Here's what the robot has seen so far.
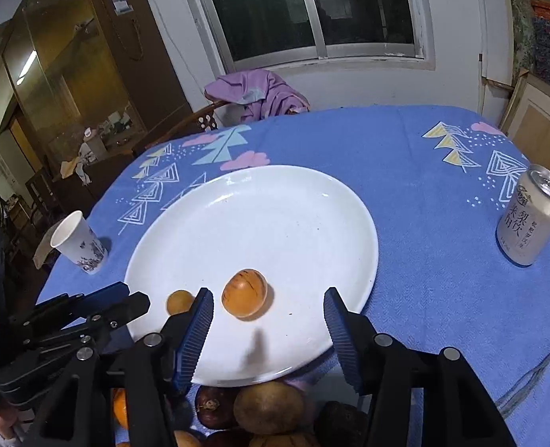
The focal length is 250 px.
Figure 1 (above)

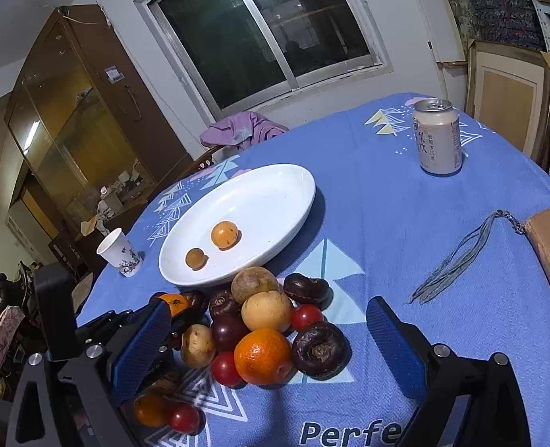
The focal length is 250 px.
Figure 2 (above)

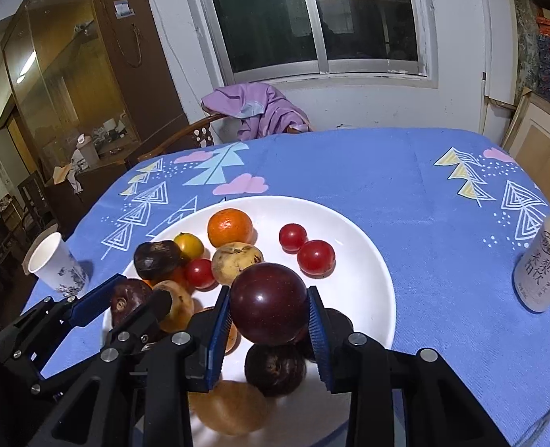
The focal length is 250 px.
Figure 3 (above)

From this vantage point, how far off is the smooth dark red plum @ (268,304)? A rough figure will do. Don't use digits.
four inches

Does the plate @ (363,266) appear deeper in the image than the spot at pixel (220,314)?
yes

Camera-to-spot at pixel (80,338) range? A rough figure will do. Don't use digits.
eight inches

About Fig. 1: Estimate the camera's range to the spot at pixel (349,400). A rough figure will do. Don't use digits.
five inches

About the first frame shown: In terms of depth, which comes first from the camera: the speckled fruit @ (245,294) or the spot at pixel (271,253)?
the speckled fruit @ (245,294)

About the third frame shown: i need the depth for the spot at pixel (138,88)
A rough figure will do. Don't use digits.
thirty-six inches

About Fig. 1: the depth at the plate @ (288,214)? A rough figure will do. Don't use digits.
eleven inches

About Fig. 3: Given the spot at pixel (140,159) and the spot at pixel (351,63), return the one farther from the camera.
the spot at pixel (351,63)

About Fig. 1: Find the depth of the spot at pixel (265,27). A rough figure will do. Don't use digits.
forty-one inches

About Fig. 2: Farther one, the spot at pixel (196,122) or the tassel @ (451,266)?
the spot at pixel (196,122)

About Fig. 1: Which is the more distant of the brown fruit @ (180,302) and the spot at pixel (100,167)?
the spot at pixel (100,167)

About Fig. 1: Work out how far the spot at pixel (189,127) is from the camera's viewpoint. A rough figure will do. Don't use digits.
forty-four inches

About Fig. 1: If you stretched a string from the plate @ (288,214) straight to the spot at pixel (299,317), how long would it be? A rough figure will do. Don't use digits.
five inches

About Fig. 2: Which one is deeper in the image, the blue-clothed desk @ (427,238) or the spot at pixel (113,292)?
the spot at pixel (113,292)

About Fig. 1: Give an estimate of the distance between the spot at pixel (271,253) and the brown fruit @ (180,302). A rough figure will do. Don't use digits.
four inches

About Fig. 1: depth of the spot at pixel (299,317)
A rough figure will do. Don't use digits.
seven inches

